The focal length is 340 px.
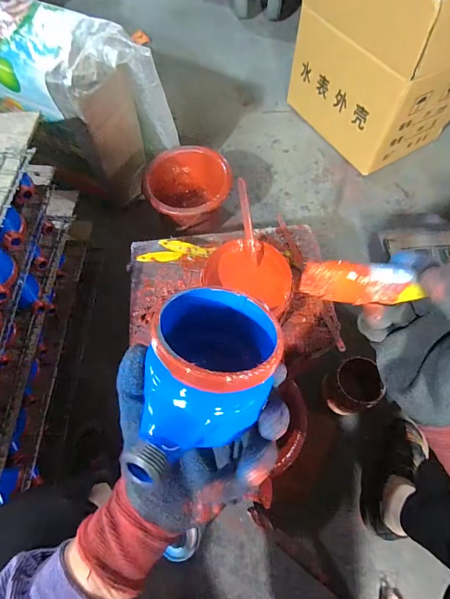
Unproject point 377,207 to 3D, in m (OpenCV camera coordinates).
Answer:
(0.422, -0.256, 0.946)

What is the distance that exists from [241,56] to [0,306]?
1398 millimetres

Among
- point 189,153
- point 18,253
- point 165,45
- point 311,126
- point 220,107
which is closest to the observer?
point 18,253

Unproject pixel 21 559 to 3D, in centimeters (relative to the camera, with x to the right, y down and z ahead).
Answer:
(-14.8, 18.9, 24.8)

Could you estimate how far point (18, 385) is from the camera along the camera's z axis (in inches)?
23.37

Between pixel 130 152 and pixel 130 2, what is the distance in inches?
44.69

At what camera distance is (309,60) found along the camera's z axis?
964 millimetres

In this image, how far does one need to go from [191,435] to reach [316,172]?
0.986m

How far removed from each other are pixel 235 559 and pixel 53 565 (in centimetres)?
50.4

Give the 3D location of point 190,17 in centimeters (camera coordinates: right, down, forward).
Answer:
(-14.5, -119.7, 145.0)

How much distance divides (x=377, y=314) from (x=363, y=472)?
57.5 centimetres

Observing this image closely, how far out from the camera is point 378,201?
952 mm

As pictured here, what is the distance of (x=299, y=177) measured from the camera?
1020 millimetres

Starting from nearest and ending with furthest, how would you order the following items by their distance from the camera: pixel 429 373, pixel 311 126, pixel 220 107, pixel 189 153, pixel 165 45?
pixel 429 373
pixel 189 153
pixel 311 126
pixel 220 107
pixel 165 45

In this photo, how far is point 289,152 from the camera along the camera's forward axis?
3.473 feet

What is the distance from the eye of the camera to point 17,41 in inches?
25.73

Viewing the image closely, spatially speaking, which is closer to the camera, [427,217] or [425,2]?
[425,2]

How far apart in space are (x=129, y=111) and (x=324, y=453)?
888mm

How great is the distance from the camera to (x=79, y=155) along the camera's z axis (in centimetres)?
78.4

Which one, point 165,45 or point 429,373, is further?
point 165,45

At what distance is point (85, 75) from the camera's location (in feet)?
2.046

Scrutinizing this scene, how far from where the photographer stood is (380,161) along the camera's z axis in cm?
96.8
